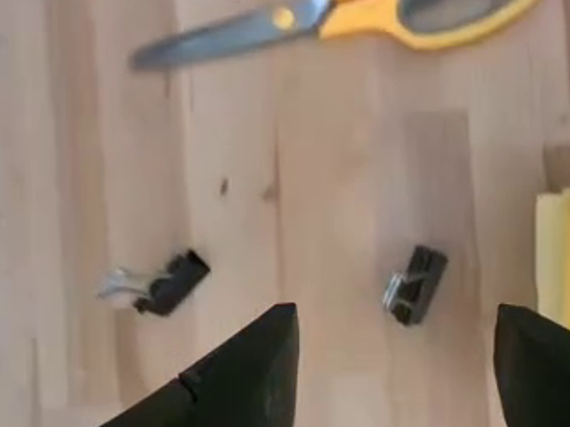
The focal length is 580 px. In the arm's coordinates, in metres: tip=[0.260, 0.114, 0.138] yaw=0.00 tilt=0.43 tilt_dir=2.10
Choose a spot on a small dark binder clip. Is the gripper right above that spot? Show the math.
Small dark binder clip: at (412, 285)
Spot straight below the gripper: (453, 278)
Error right in the image ≈ -0.018 m
Error up in the image ≈ -0.004 m
Image right, in the arm's axes = (cos(yaw), sin(yaw)) = (cos(0.00), sin(0.00)) = (1.000, 0.000)
Image up, in the arm's axes = (-sin(yaw), cos(yaw)) = (0.000, 1.000)
Move = error right × image right + error up × image up = -0.018 × (1.000, 0.000) + (-0.004) × (0.000, 1.000) = (-0.018, -0.004) m
Target = tip + move = (0.260, 0.114) + (-0.018, -0.004) = (0.242, 0.110) m
Distance to move = √((-0.018)² + (-0.004)²) = 0.018 m
Lined up (within 0.02 m)? 0.018 < 0.02, so yes
